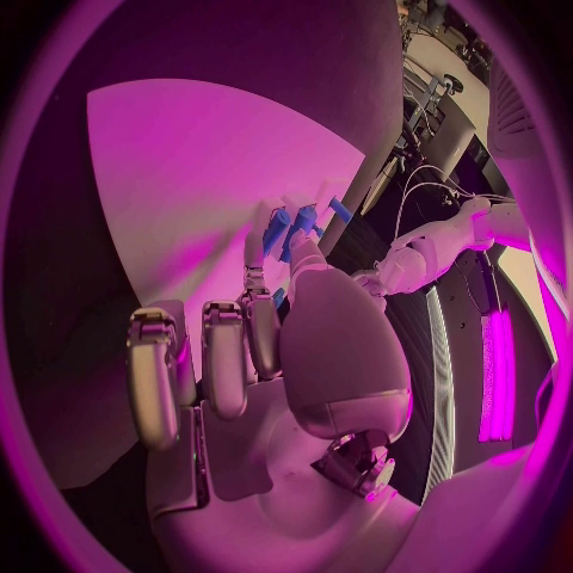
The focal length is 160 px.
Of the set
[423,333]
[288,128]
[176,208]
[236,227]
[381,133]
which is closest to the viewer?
[176,208]

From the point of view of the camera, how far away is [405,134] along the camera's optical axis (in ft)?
1.63

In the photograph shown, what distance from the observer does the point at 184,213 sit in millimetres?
80

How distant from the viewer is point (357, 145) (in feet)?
0.69

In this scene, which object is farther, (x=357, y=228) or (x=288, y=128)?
(x=357, y=228)

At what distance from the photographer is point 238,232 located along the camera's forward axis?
5.17 inches

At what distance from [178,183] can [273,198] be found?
8.7cm

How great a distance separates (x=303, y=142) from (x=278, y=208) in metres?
0.05

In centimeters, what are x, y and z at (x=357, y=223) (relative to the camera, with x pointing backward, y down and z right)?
(-204.7, -70.2, 105.4)

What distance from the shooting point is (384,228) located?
83.33 inches

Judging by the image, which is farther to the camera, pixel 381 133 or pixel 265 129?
pixel 381 133

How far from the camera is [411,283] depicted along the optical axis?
29.4 centimetres

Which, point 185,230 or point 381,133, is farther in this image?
point 381,133

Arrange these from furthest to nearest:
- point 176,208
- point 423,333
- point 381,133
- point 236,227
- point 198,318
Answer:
point 423,333
point 381,133
point 198,318
point 236,227
point 176,208

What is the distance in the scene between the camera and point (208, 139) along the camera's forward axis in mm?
64

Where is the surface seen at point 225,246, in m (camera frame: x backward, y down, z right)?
(-0.129, -0.027, -0.048)

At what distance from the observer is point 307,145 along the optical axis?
0.13 meters

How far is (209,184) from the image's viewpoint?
0.08 metres

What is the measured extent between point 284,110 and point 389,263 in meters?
0.34

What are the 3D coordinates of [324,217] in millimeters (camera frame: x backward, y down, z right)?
(-283, -102, 78)

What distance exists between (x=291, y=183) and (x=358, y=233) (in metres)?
2.10

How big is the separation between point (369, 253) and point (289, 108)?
2.06 metres

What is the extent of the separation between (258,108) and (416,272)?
380mm
